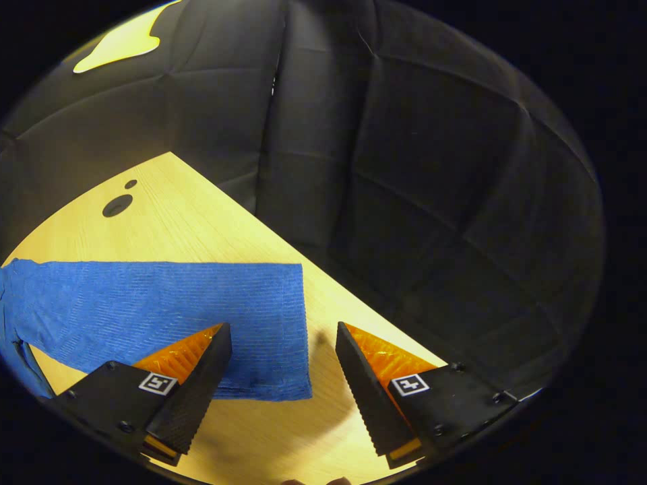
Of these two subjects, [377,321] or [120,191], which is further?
[120,191]

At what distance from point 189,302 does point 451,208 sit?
50.7 cm

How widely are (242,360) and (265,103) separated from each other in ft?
2.06

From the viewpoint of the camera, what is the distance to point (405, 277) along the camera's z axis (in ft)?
1.99

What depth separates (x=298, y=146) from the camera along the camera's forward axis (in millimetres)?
528

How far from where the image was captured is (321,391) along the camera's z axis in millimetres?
124

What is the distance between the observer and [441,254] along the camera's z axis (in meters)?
0.49

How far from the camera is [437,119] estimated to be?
0.33 m

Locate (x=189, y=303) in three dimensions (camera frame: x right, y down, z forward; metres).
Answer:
(-0.109, 0.058, 0.146)

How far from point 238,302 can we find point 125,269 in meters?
0.13

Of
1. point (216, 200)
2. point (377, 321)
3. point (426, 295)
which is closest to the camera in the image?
point (377, 321)

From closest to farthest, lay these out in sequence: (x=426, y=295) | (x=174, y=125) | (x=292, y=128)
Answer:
(x=174, y=125)
(x=292, y=128)
(x=426, y=295)

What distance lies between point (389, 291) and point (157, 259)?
65.7cm

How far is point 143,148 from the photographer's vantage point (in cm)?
28.4

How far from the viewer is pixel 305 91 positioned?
1.343ft

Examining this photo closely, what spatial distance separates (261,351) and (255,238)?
0.13 metres

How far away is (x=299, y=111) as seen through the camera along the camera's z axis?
0.45 metres

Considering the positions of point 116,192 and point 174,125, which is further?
point 174,125

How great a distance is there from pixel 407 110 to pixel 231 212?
1.383 ft

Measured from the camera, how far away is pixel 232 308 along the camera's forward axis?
5.99 inches

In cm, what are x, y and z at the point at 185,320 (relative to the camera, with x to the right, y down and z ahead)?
(-10.7, 7.1, 13.5)

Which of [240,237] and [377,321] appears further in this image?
[240,237]

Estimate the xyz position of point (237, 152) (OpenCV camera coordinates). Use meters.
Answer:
(-0.226, -0.287, 0.517)
